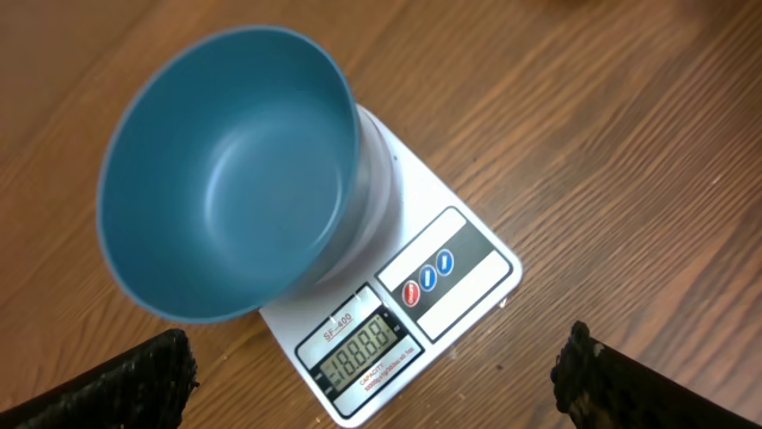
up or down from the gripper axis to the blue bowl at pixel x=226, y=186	down
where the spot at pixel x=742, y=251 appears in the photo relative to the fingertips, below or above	above
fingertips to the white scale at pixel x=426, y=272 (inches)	5.9
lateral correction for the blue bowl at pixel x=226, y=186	left
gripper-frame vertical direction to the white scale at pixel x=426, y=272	down
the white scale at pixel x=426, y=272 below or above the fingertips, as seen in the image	above
